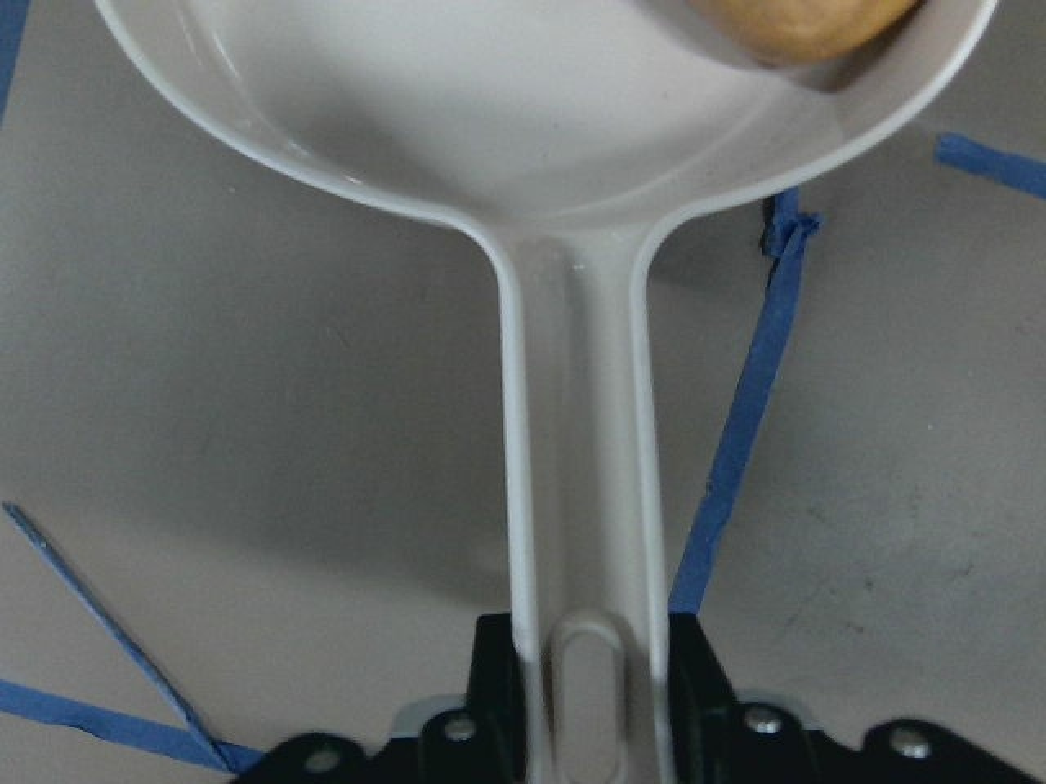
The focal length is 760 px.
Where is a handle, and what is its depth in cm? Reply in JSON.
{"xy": [590, 608], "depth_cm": 14.9}
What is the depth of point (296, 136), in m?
0.213
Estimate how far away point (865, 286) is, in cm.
22.7
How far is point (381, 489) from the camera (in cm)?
22.9
